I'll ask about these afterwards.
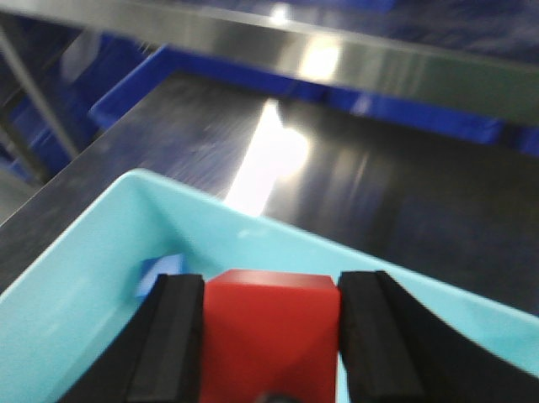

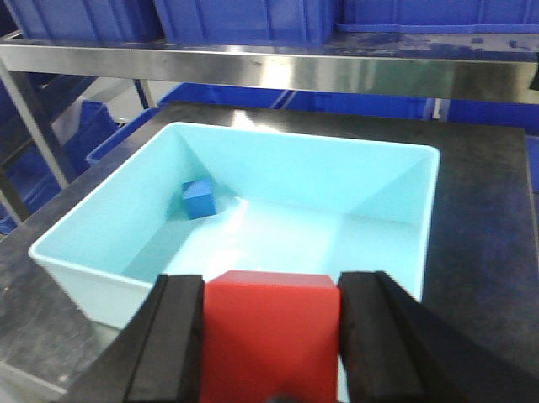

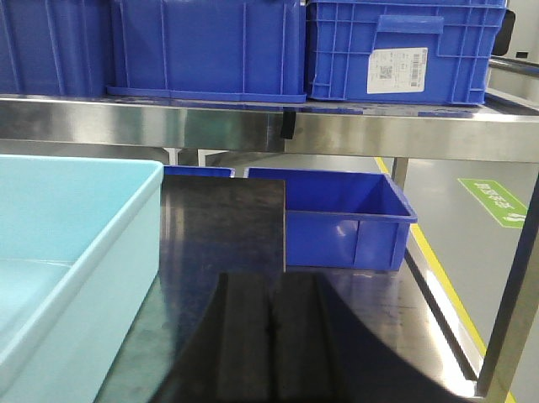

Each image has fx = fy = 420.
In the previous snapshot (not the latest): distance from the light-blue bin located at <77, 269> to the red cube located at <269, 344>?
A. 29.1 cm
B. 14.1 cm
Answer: A
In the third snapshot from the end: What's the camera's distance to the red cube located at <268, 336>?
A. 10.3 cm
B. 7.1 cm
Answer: A
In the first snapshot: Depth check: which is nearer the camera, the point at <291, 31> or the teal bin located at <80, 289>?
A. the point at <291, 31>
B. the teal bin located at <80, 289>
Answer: B
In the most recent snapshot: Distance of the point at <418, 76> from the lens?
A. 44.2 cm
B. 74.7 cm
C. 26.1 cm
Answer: B
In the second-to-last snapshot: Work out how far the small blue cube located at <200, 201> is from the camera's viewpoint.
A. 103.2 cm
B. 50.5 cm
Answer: B
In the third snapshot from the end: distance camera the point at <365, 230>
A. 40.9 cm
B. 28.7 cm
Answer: A
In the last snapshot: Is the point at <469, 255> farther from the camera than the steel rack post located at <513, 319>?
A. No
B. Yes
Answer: B
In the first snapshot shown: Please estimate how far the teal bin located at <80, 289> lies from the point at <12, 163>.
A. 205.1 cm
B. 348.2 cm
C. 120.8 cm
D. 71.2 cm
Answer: C
